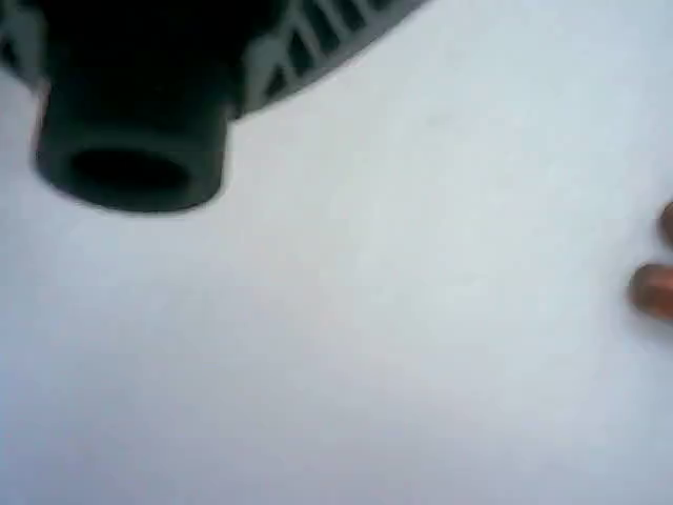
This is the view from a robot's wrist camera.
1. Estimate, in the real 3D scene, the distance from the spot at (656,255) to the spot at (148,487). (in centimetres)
25.3 cm.
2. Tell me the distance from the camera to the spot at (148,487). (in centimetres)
23.7 cm.
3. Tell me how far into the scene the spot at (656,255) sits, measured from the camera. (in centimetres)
19.2 cm.
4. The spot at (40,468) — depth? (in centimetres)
24.3 cm.
